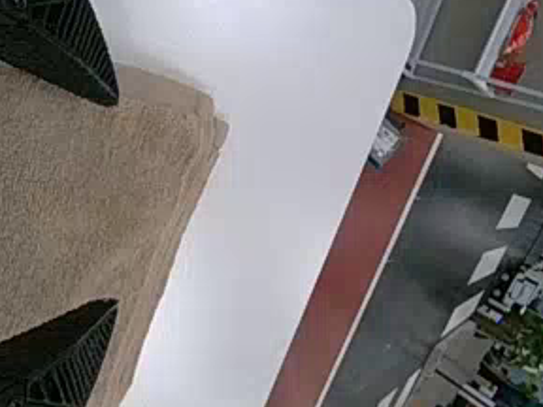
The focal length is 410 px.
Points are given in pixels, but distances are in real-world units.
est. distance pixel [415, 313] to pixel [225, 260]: 459.1 centimeters
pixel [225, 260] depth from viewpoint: 33.0 centimeters
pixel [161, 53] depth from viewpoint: 22.0 centimeters
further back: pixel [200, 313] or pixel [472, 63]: pixel [472, 63]
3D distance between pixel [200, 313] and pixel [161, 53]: 20.7 centimeters
